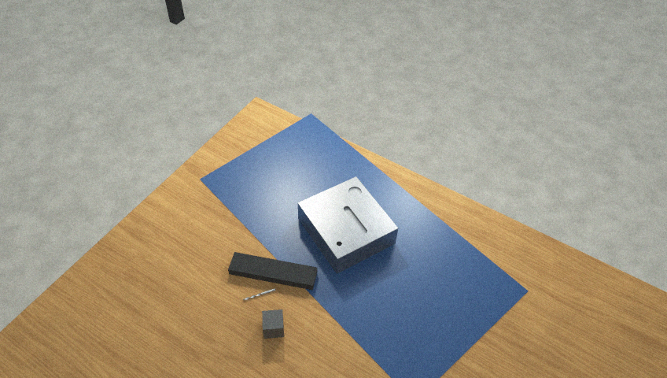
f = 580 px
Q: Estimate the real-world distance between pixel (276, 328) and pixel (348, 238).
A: 18.2 cm
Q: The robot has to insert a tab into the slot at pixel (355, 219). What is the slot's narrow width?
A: 1.1 cm
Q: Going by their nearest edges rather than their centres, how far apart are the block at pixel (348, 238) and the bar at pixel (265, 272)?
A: 2.5 cm
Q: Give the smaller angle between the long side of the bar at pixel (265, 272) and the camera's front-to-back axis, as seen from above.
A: 81°
